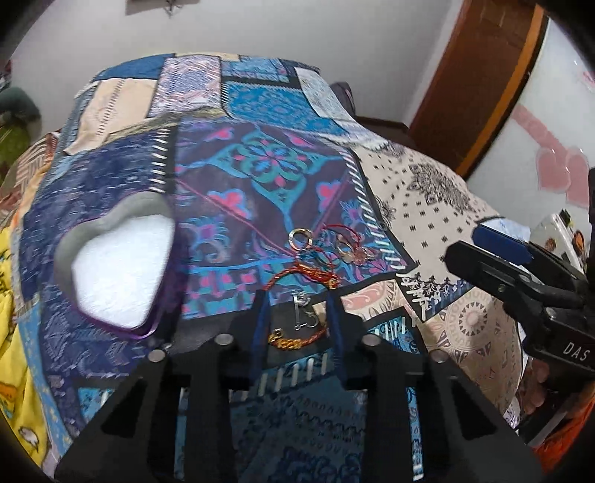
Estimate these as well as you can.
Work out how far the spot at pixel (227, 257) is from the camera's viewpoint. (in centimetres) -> ~16.0 centimetres
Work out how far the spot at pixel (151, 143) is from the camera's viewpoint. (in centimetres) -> ~18.2 centimetres
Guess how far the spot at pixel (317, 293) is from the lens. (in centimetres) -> ~16.2 centimetres
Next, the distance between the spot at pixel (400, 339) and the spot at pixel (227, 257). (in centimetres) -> ~14.6 centimetres
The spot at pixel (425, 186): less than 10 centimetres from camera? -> no
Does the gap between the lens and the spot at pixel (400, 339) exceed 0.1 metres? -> yes
